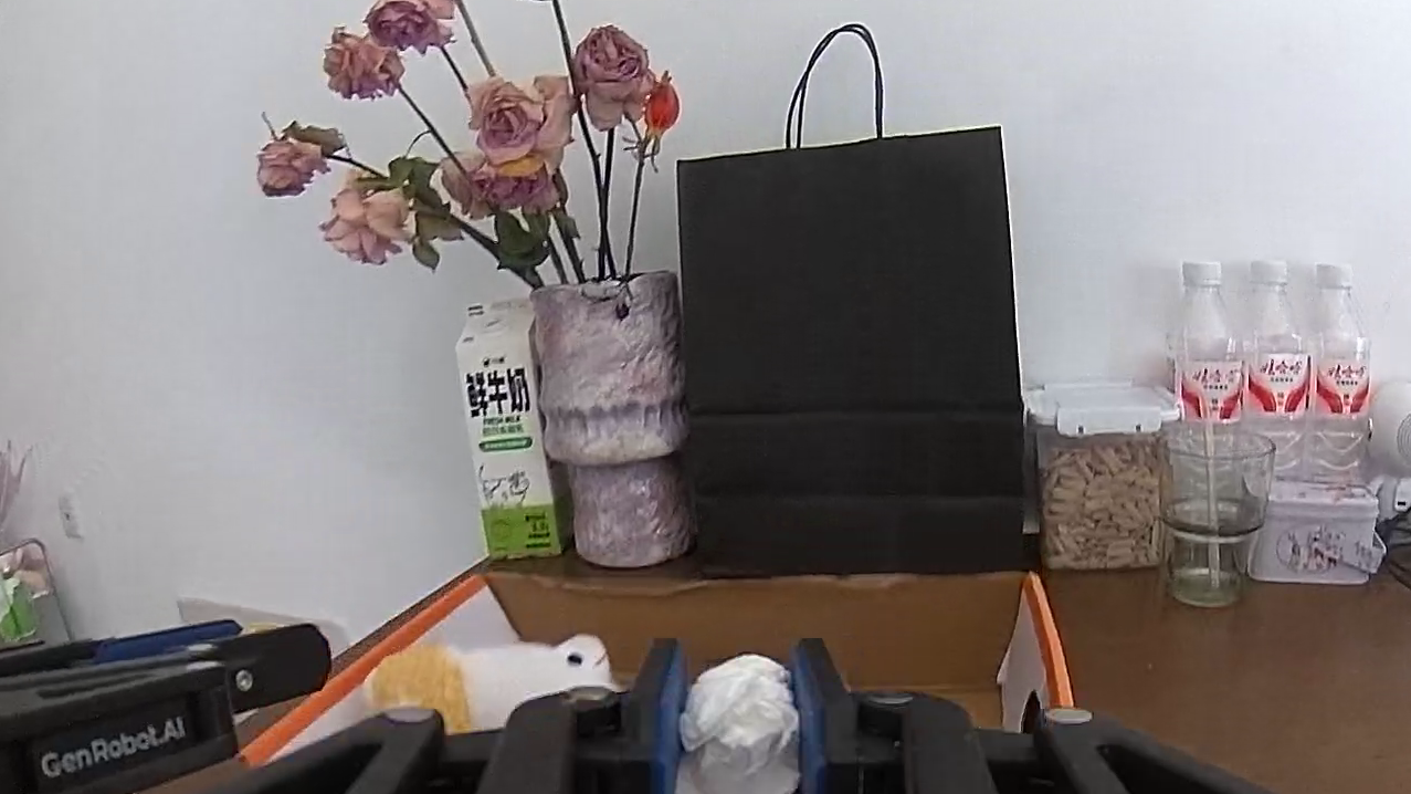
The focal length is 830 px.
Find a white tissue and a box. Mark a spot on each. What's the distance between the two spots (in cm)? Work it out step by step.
White tissue: pixel (738, 725), depth: about 11.2 cm
Box: pixel (524, 515), depth: about 73.3 cm
Offset in the image plane: about 19.5 cm
Depth offset = 73.3 - 11.2 = 62.1 cm
Distance = sqrt(offset in the image plane^2 + depth offset^2) = sqrt(19.5^2 + 62.1^2) = 65.1 cm
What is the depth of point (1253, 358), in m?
0.554
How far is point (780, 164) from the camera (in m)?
0.587
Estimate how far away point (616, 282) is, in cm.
62.6
